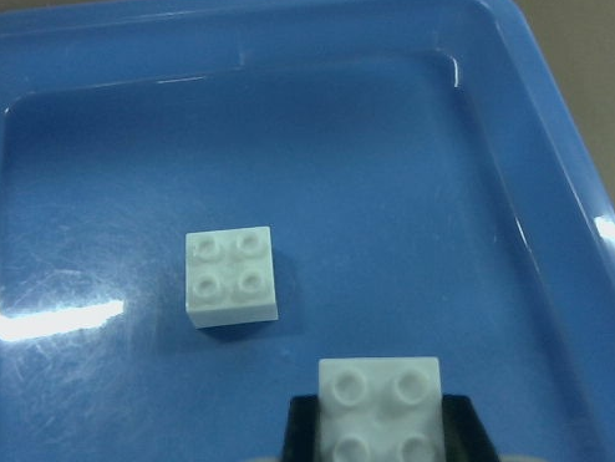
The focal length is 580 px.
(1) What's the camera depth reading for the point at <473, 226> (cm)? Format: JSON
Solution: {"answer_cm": 25}
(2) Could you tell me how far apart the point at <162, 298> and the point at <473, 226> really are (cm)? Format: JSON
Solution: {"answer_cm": 13}
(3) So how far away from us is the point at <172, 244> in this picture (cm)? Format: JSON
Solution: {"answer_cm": 24}
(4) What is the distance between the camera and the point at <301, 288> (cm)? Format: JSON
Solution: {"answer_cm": 23}
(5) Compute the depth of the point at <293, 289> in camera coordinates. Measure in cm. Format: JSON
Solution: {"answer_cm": 23}
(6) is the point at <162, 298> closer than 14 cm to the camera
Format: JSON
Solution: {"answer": false}
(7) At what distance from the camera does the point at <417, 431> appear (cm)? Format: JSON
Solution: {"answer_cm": 15}
